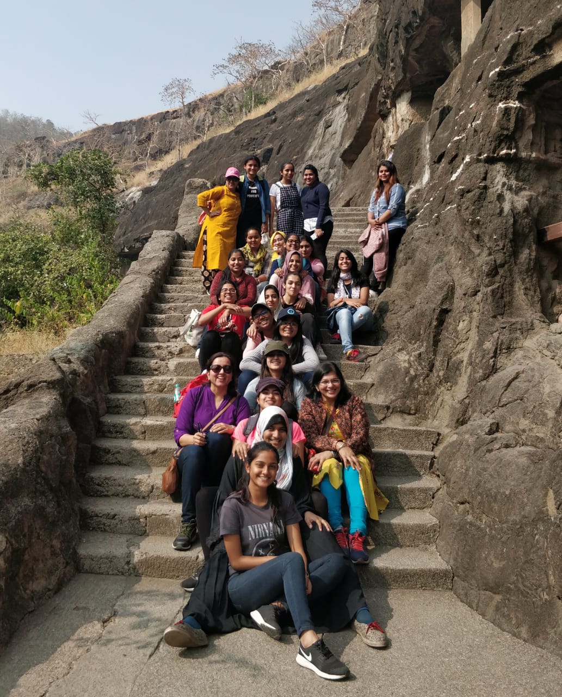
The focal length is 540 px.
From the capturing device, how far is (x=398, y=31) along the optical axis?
37.2ft

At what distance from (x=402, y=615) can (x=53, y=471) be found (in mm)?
2541

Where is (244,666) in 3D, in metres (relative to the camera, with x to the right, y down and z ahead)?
(-0.19, 1.67, 2.85)

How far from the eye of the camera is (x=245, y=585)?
3.13 meters

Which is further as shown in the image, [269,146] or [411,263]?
[269,146]

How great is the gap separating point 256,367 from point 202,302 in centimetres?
256

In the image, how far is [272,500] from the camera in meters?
3.41

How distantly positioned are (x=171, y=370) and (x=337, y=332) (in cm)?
189

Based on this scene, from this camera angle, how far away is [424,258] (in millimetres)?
5812

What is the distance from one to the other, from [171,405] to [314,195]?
3634 millimetres

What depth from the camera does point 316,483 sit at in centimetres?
387

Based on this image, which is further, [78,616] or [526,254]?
[526,254]

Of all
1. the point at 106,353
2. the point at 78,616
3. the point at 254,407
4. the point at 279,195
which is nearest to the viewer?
the point at 78,616

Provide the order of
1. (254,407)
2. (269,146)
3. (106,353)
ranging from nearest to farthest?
1. (254,407)
2. (106,353)
3. (269,146)

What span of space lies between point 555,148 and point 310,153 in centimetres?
1564

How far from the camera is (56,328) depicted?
28.2 ft

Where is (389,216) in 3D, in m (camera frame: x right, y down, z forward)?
(1.30, -1.56, 6.45)

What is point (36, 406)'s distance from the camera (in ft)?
13.1

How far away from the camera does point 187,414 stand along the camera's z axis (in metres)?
4.14

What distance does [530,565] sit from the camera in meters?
3.21

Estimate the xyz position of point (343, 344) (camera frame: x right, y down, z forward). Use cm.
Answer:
(66, -4, 569)

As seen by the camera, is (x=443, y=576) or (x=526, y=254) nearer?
(x=443, y=576)

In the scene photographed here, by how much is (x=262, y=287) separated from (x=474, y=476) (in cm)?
320
